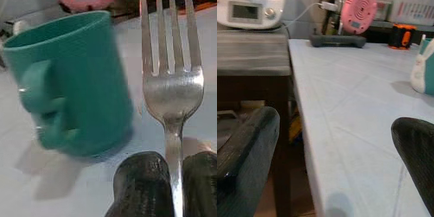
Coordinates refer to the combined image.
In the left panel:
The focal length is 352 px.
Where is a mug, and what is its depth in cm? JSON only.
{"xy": [77, 86], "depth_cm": 21.8}
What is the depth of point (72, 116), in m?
0.22
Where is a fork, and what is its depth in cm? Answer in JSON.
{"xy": [169, 76], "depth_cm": 13.0}
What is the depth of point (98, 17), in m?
0.25
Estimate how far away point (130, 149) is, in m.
0.26
